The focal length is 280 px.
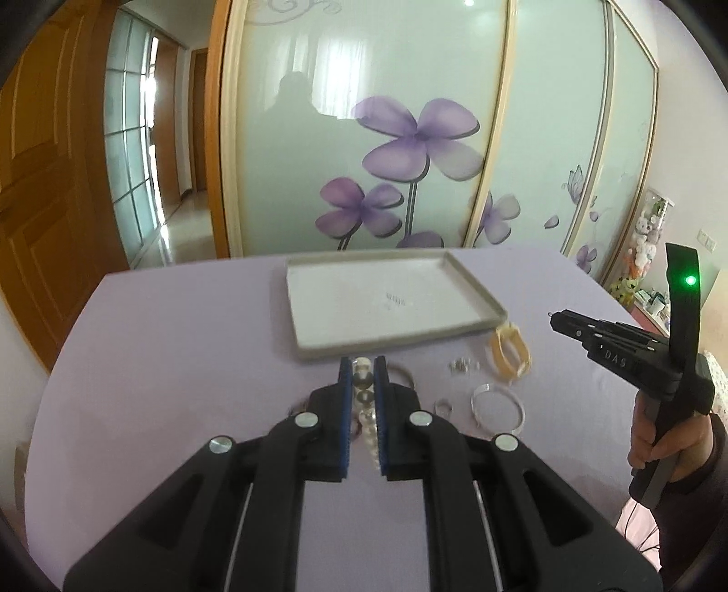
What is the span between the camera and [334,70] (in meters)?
0.544

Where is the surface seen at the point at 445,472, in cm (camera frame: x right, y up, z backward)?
(1.8, -3.9, -5.1)

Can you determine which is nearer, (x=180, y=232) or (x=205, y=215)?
(x=180, y=232)

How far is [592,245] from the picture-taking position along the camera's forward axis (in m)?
1.318

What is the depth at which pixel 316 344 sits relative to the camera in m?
0.326

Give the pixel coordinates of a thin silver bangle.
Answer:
(498, 405)

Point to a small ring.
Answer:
(443, 405)

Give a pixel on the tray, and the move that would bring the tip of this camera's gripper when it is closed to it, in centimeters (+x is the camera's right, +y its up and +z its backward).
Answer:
(385, 340), offset (2.5, -1.5, -18.3)

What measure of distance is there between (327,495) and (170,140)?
3620 mm

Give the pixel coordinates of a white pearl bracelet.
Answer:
[364,392]

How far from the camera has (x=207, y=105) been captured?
487mm

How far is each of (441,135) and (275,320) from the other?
0.740m

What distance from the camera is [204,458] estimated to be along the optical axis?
51mm

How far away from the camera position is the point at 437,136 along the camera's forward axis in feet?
2.404

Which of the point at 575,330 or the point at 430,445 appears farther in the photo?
the point at 575,330

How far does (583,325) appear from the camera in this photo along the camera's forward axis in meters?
0.185

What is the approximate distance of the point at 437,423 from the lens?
2.76 inches

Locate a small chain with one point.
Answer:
(464, 364)

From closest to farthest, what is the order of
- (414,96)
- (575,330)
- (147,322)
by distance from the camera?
(575,330), (147,322), (414,96)

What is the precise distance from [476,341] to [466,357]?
40mm

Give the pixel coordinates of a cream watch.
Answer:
[507,353]

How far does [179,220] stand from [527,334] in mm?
3093

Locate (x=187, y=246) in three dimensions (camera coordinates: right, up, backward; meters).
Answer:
(-1.496, 0.431, -2.011)
